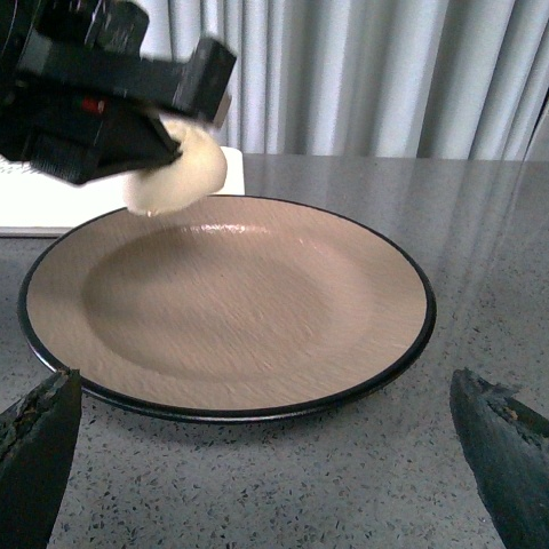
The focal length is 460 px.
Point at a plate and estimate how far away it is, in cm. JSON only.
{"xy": [227, 309], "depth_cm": 28.4}
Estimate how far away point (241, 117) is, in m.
0.633
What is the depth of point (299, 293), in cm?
29.2
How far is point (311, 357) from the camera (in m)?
0.242
